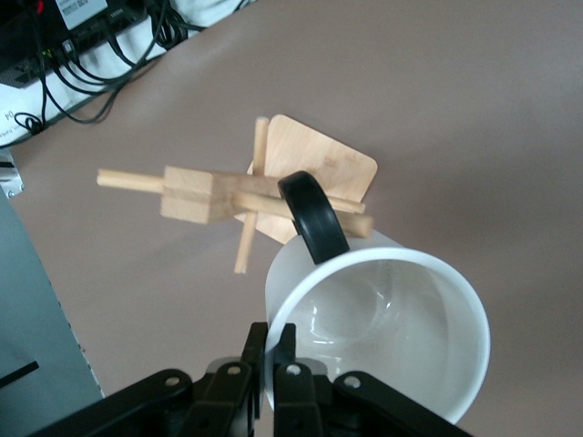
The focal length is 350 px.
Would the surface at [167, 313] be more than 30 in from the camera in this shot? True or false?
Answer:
false
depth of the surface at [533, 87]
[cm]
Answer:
44
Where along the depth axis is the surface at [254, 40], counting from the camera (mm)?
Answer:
496
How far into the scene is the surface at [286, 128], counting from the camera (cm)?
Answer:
49
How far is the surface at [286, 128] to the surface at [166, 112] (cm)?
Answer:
19
